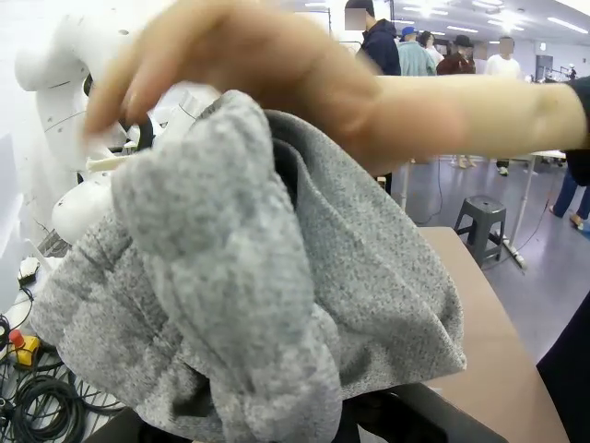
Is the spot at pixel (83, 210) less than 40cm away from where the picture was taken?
no
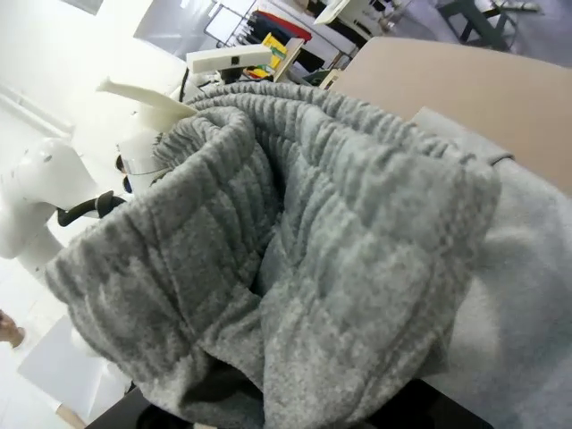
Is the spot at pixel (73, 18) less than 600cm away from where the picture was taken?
yes
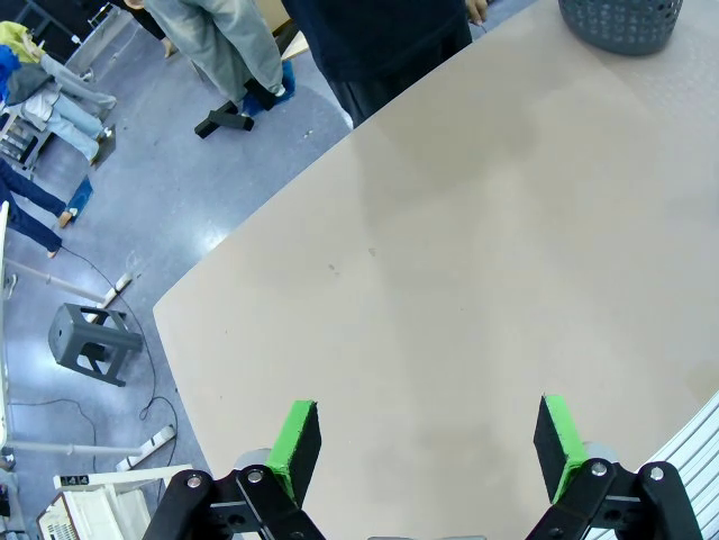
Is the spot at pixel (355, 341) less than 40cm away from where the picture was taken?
no
